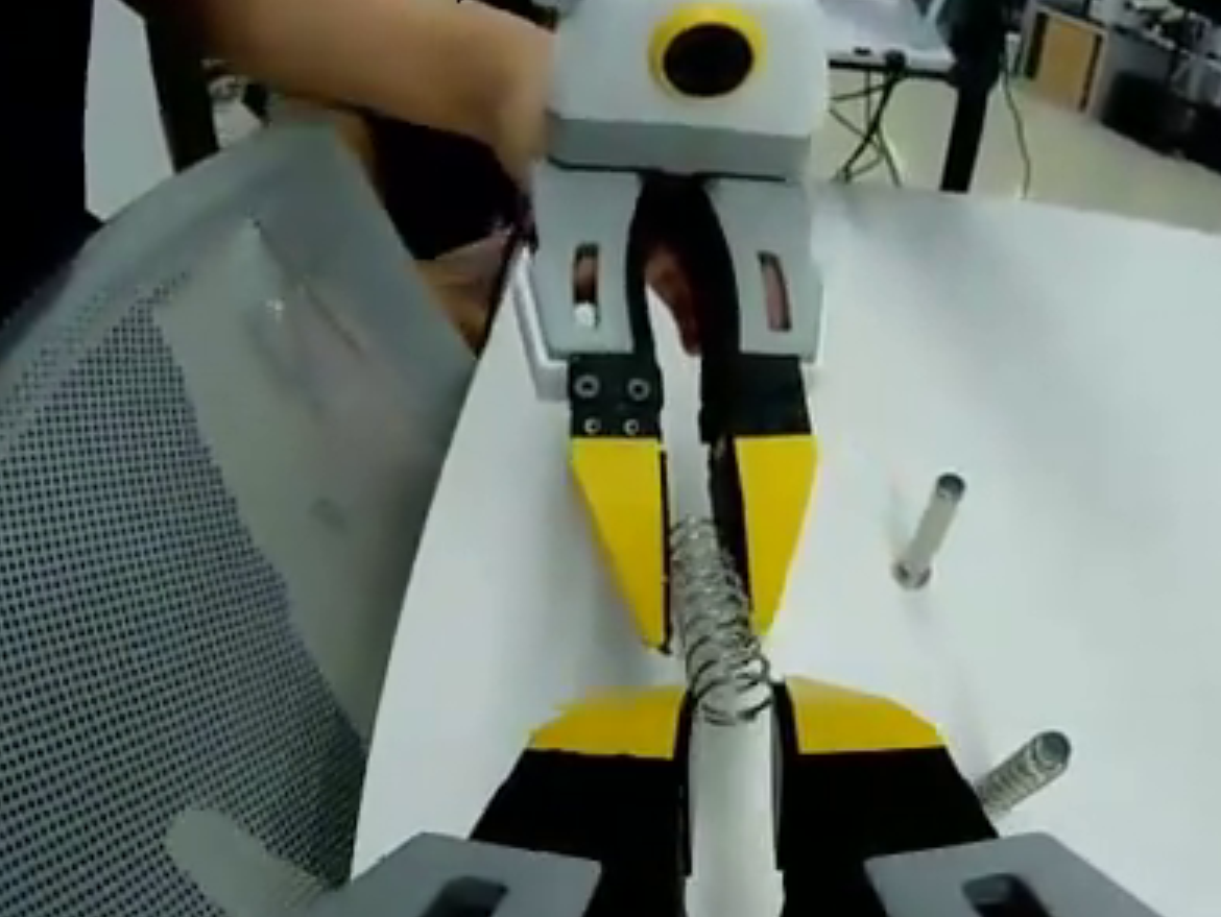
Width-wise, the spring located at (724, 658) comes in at 1.6 cm.
